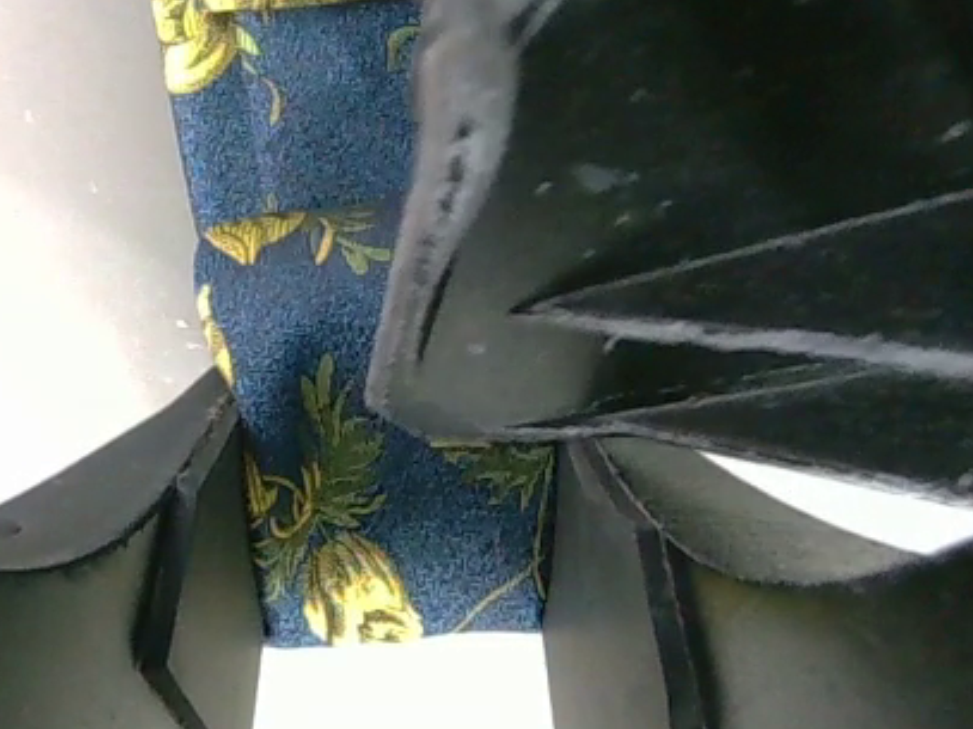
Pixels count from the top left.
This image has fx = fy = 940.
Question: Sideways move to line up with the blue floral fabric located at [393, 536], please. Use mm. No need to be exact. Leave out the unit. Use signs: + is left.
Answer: 1

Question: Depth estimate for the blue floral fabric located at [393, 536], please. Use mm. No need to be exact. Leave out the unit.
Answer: 119

